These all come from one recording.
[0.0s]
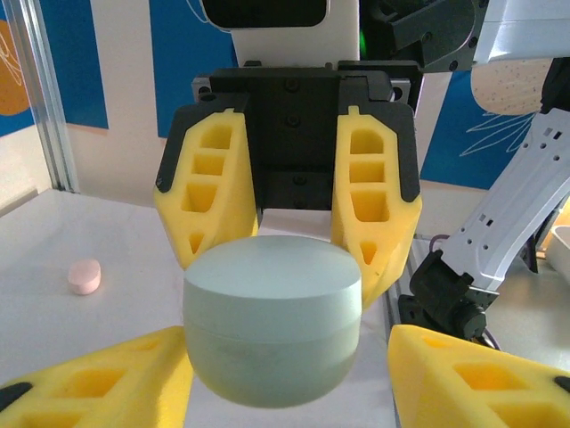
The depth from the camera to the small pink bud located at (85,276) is 505 millimeters.
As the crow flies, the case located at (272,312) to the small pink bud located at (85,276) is 536 millimeters.
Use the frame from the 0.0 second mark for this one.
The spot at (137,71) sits 674 millimeters from the camera.
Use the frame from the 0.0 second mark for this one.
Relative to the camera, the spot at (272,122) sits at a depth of 145 millimeters.
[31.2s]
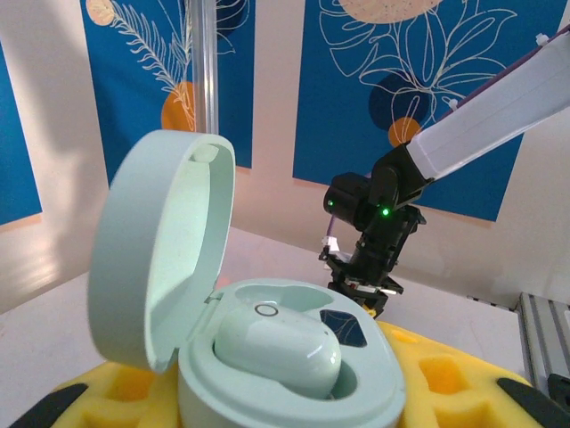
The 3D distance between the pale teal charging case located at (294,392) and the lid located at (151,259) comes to 30 millimeters.
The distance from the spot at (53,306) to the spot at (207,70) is 563 millimeters.
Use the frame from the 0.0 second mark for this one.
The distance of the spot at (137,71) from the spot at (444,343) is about 743 millimeters.
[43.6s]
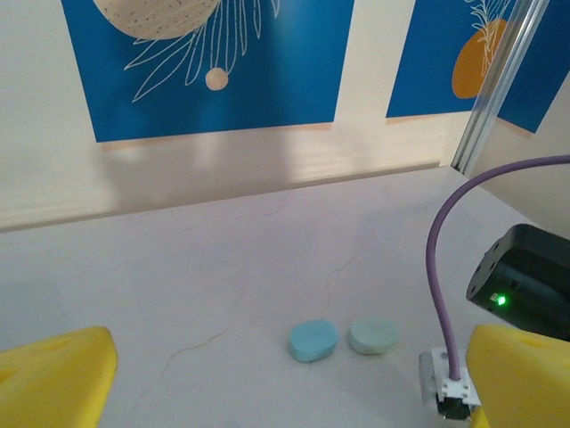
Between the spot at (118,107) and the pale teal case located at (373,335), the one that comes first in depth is the pale teal case located at (373,335).
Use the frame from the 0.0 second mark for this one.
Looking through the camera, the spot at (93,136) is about 757 millimeters away.
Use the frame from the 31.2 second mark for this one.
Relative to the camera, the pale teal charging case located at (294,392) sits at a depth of 54 millimeters.
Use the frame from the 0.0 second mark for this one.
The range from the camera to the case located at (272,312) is 60 millimeters.
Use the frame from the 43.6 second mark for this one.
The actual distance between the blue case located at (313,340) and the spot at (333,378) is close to 47 millimeters.
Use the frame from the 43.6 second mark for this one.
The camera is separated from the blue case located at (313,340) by 405 millimeters.
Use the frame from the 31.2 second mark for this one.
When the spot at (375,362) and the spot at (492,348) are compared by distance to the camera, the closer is the spot at (375,362).
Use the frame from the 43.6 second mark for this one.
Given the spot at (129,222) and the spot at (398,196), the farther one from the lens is the spot at (398,196).
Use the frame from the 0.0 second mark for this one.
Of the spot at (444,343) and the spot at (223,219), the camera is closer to the spot at (444,343).
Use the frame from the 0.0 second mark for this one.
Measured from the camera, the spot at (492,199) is 390 millimeters away.
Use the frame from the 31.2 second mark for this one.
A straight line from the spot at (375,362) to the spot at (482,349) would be 557 millimeters long.
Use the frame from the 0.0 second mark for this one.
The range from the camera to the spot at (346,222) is 100 millimeters.
